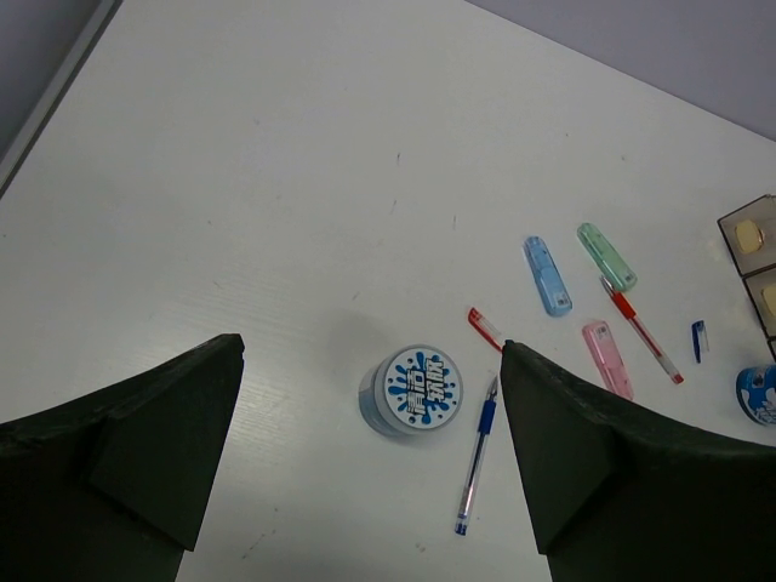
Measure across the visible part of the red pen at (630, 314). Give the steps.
Real size: about 13.6 cm
Endpoints: (602, 276), (680, 381)
Apparent size = sqrt((680 - 602)^2 + (381 - 276)^2) = 131 px
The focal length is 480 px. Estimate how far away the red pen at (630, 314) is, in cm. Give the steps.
Distance = focal length * real size / apparent size = 480 * 13.6 / 131 = 49.8 cm
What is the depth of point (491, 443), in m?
0.419
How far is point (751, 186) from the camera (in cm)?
63.8
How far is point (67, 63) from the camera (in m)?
0.418
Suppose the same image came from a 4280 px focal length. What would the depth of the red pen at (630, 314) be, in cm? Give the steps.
Distance = focal length * real size / apparent size = 4280 * 13.6 / 131 = 444.3 cm
